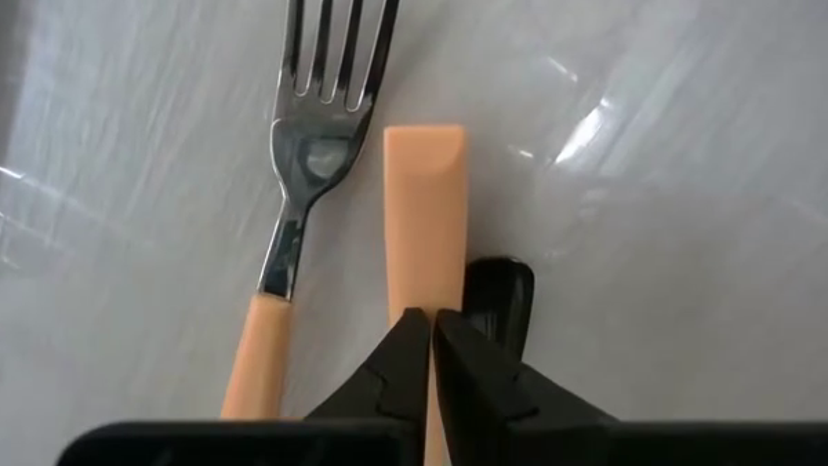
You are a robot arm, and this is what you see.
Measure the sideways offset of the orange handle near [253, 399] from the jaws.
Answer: Should be 1.6 in left.
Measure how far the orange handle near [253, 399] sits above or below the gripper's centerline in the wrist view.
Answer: Roughly 0.5 in down.
